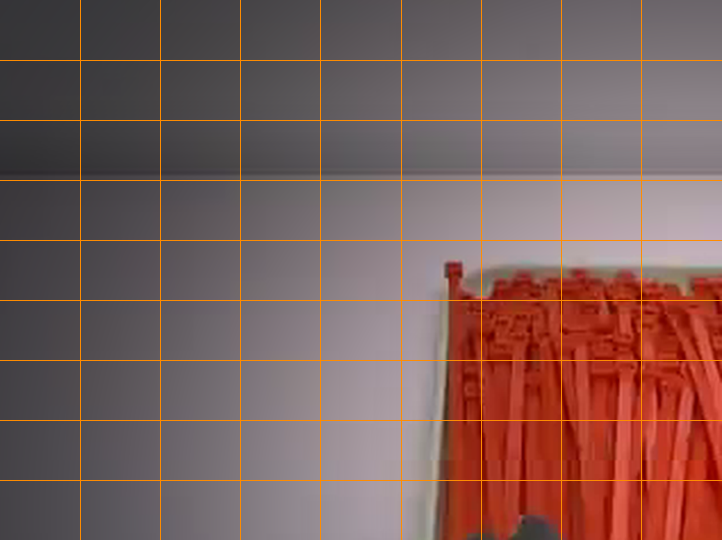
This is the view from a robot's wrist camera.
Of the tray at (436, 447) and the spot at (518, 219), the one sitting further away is the spot at (518, 219).
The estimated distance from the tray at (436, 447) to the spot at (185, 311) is 16.4 cm.
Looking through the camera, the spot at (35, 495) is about 36.3 cm away.
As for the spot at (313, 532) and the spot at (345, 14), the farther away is the spot at (345, 14).
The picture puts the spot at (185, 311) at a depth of 45.7 cm.
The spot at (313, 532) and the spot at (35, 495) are 11.0 cm apart.
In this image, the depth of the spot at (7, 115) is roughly 59.9 cm.
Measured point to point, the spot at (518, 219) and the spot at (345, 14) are 16.2 cm apart.
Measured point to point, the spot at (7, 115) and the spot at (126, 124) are 7.3 cm apart.
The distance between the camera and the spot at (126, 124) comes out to 59.4 cm.
